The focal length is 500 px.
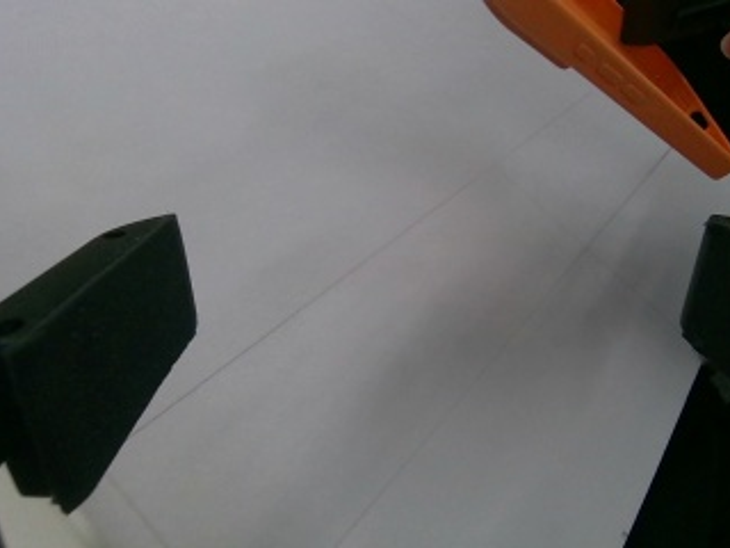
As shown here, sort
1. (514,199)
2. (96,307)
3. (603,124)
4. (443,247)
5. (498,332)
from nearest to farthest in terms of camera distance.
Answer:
1. (96,307)
2. (498,332)
3. (443,247)
4. (514,199)
5. (603,124)

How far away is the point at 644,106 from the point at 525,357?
0.164 metres

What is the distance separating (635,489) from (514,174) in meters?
0.226

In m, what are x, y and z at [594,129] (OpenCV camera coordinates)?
(0.209, -0.132, 0.434)

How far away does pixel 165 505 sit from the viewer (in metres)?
0.202

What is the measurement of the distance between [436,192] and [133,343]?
11.10 inches

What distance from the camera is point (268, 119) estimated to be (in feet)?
1.082

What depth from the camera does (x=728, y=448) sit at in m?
0.290

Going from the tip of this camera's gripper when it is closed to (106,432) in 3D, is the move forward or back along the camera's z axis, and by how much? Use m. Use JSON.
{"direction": "back", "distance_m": 0.038}

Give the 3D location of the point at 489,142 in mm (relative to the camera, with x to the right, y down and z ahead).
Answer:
(98, -103, 380)

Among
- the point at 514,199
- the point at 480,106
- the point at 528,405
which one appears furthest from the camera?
the point at 480,106

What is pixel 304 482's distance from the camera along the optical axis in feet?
0.720

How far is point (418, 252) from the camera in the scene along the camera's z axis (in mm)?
304

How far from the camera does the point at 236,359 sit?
0.787 feet

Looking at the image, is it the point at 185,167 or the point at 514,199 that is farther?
the point at 514,199

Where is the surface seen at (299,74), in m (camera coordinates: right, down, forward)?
(-0.046, -0.144, 0.362)

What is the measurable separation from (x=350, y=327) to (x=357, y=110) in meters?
0.173

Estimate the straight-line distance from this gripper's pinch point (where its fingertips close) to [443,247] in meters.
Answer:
0.208

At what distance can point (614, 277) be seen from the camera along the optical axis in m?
0.340

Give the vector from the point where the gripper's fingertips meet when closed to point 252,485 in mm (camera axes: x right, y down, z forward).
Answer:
(-61, 94, 107)

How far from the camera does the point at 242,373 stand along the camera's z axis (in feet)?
0.780

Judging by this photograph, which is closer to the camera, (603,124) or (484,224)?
(484,224)

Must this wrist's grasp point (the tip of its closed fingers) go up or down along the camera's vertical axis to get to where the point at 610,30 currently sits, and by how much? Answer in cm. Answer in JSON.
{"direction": "up", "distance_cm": 10.6}

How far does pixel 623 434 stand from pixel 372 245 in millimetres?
183

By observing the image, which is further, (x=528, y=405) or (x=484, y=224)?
(x=484, y=224)

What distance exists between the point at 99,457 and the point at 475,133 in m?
0.363

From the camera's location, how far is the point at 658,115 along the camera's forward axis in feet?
0.536
